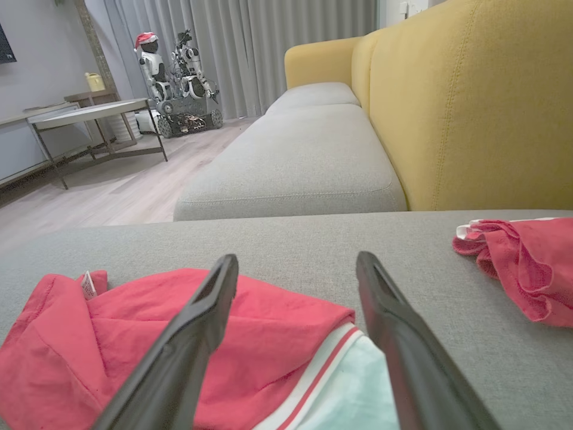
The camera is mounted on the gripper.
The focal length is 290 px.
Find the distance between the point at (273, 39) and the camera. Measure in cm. 348.6
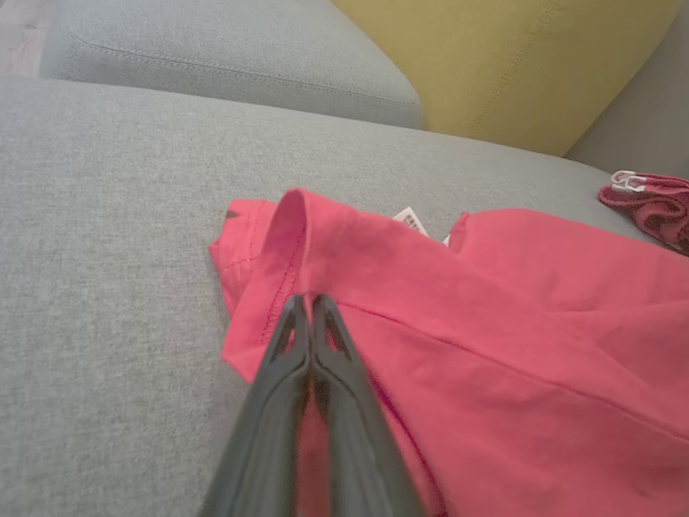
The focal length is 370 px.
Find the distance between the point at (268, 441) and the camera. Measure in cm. 6.0
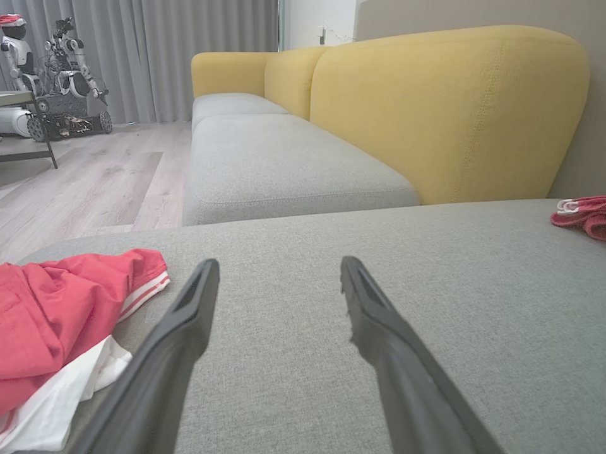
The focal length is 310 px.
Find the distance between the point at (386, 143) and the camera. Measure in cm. 97.7
